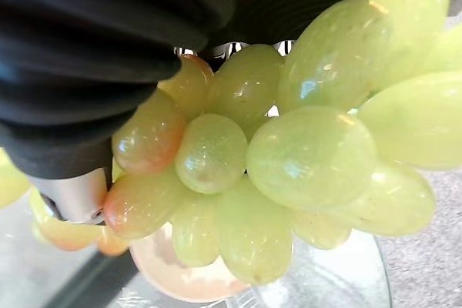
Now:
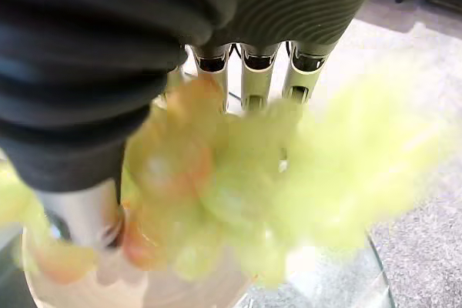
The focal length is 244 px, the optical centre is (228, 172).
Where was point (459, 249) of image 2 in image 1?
out of view
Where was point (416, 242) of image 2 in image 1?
[459, 237]
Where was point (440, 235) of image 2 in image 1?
out of view
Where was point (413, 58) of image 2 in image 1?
out of view
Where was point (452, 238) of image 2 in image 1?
out of view
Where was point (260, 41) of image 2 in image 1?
on the gripper
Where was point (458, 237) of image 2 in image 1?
out of view
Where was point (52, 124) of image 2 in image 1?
on the gripper
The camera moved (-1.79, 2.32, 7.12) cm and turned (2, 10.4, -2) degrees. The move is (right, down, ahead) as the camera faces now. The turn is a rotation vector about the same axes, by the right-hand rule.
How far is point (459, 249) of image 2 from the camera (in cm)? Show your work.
Match in image 1: out of view, so can't triangulate
Depth ≈ 54.4 cm
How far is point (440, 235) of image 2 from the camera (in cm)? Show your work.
Match in image 1: out of view, so can't triangulate
Depth ≈ 55.8 cm
